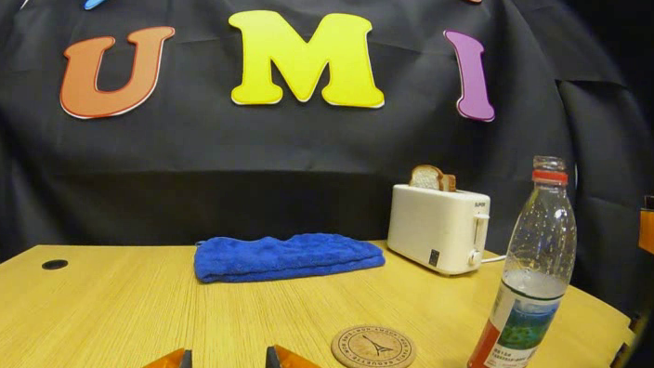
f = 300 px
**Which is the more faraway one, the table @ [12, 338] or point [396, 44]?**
Point [396, 44].

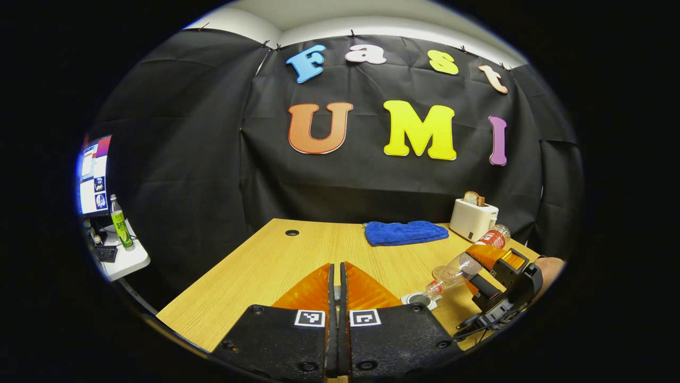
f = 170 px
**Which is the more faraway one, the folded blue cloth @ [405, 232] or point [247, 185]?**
Point [247, 185].

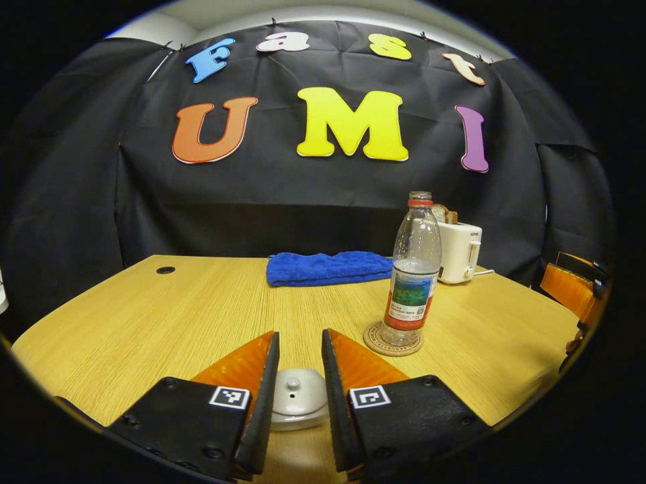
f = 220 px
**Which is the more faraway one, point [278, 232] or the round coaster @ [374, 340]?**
Point [278, 232].

